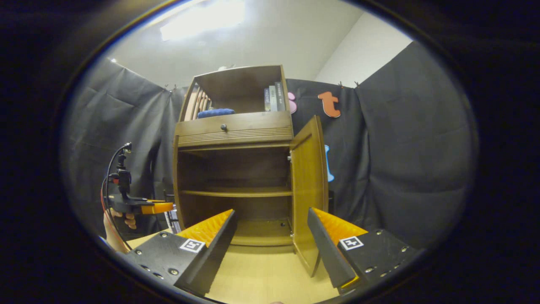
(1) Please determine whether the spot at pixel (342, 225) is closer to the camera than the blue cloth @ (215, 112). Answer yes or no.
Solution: Yes
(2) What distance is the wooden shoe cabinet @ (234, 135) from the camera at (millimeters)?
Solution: Around 557 millimeters
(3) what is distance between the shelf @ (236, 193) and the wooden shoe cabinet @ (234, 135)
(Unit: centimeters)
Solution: Around 30 centimeters
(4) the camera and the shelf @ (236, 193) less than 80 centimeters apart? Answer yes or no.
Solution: Yes
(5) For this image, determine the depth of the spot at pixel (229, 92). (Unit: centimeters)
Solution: Around 93 centimeters
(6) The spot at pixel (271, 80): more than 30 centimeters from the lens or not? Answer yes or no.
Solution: Yes
